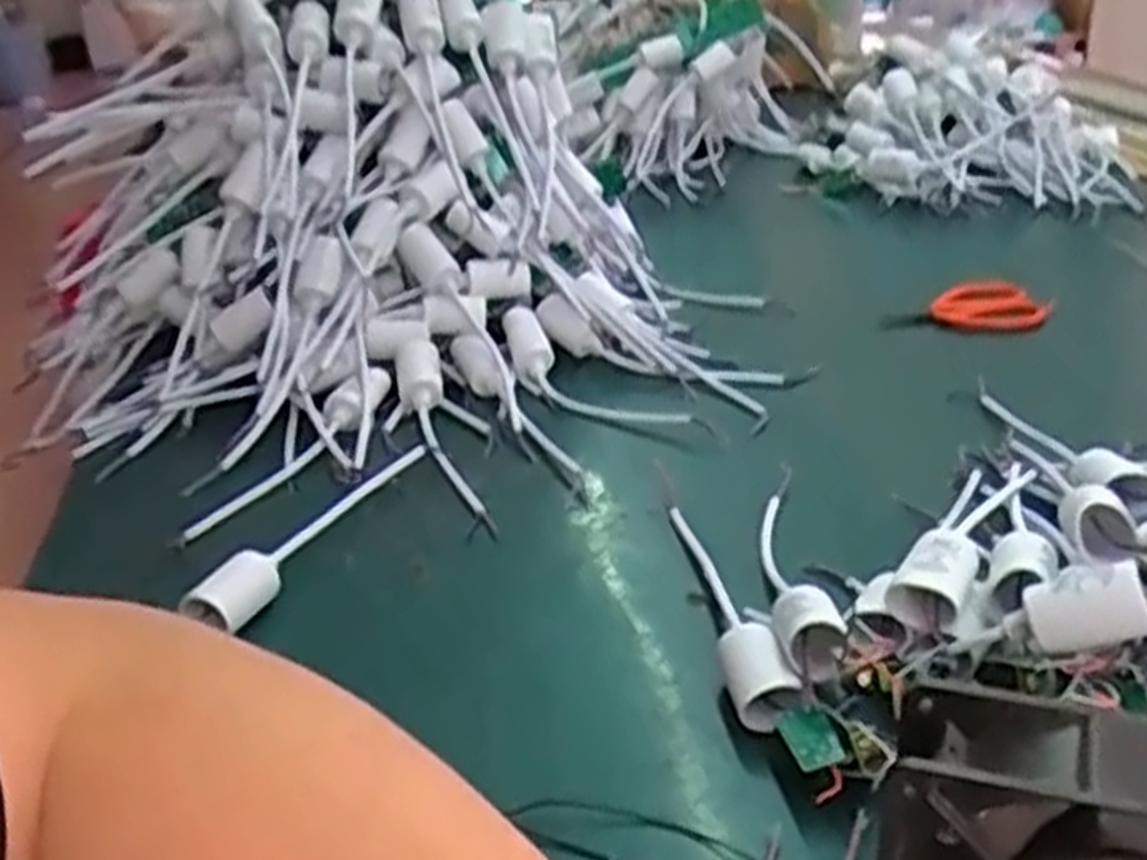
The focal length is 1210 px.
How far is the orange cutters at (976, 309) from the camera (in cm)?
90.4
